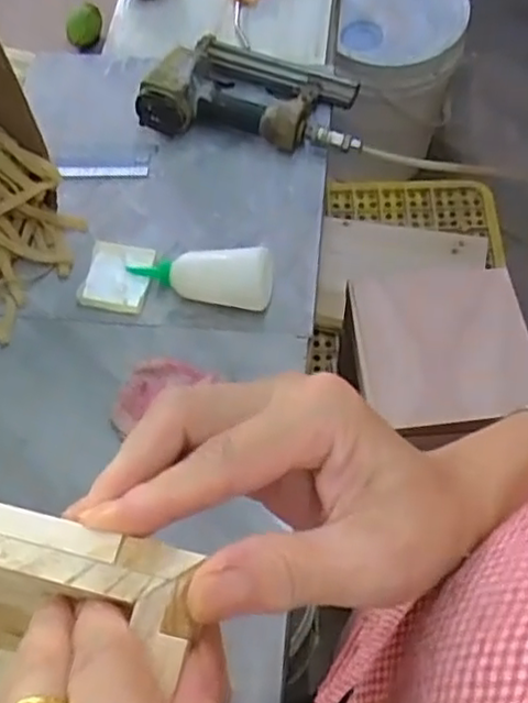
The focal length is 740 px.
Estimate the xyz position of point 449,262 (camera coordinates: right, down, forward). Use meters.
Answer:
(0.316, -0.152, 1.253)

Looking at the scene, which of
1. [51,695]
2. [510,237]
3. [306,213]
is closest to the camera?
[51,695]

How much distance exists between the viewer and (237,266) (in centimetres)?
75.2

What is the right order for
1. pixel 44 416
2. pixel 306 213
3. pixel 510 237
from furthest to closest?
pixel 510 237, pixel 306 213, pixel 44 416

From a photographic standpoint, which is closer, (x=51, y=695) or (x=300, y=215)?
(x=51, y=695)

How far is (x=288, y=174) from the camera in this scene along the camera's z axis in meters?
0.858

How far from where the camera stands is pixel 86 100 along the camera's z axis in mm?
924

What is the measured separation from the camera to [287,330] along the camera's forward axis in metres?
0.770

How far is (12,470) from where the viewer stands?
72.5 centimetres

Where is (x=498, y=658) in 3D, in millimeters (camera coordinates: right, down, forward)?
(66, 87, 210)

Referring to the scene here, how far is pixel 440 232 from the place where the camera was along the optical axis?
4.106ft

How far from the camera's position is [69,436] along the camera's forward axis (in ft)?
2.410

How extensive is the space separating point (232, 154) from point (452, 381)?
36.8 cm

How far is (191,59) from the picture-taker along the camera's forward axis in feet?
2.812

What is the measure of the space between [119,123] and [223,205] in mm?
184

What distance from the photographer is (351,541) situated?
0.765ft

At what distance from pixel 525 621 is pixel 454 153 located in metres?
1.502

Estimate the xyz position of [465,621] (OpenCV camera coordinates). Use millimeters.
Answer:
(62, 83, 230)

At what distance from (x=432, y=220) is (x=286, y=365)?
64.4 centimetres

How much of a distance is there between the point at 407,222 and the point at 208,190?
1.786ft

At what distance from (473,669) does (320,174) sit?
2.313 ft

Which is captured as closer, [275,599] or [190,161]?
[275,599]
